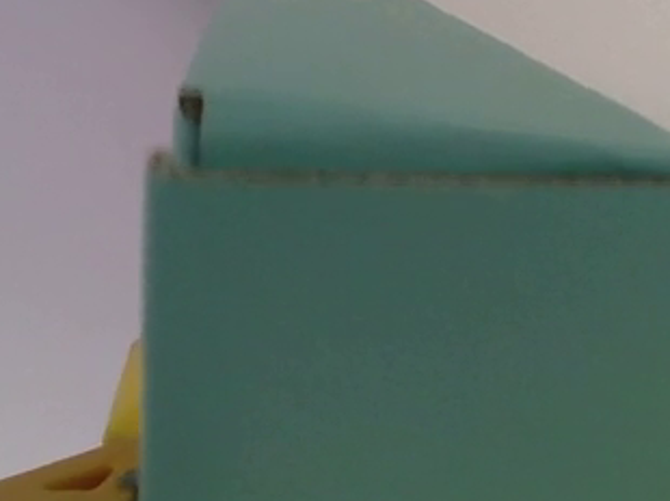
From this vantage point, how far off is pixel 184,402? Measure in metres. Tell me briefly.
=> The depth of pixel 184,402 is 0.061m.
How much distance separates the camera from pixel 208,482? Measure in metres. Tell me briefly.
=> Measured from the camera, pixel 208,482 is 0.064m away.
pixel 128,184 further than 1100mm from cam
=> No.
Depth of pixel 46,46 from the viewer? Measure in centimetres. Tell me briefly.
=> The distance between the lens and pixel 46,46 is 73.1cm.
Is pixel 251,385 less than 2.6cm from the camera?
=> No.
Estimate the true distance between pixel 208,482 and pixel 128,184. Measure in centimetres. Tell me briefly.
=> A straight line from pixel 208,482 to pixel 128,184 would be 71.3cm long.
